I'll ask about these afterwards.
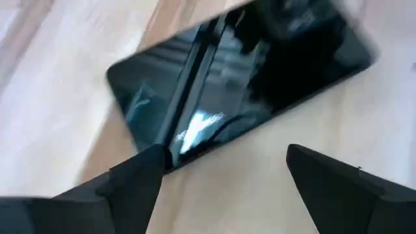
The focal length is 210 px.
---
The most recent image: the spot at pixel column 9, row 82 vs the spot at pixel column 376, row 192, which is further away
the spot at pixel column 9, row 82
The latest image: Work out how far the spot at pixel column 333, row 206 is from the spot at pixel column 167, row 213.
12.4 centimetres
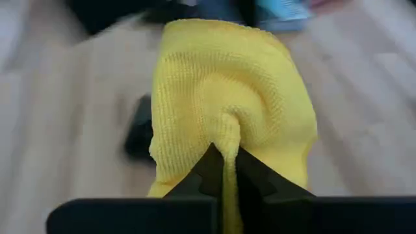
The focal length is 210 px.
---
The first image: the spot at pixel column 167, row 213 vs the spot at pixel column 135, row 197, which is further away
the spot at pixel column 167, row 213
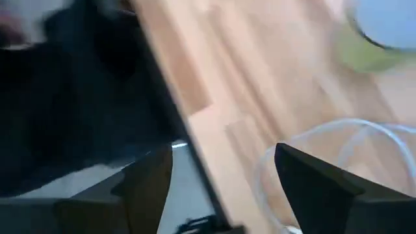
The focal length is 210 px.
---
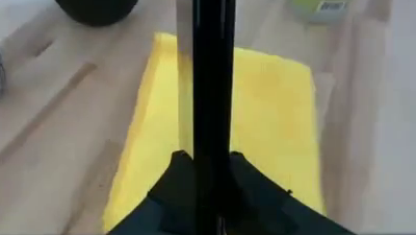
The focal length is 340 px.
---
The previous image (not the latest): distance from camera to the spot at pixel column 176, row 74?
32.9 centimetres
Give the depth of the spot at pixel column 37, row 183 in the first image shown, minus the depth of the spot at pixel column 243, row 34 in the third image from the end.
5.9 centimetres
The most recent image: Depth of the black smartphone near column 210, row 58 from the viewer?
8.7 centimetres
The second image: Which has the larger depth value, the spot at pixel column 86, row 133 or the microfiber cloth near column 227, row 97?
the spot at pixel column 86, row 133
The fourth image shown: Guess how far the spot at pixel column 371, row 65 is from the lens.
36.1 centimetres
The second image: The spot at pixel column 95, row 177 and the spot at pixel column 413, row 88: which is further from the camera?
the spot at pixel column 413, row 88
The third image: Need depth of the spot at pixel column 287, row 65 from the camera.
26.1 centimetres
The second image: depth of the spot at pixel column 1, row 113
19.7 centimetres
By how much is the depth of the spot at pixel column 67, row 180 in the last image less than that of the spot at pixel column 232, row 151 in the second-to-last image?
4.5 centimetres
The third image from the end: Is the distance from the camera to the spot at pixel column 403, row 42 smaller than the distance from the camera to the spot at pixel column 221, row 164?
no
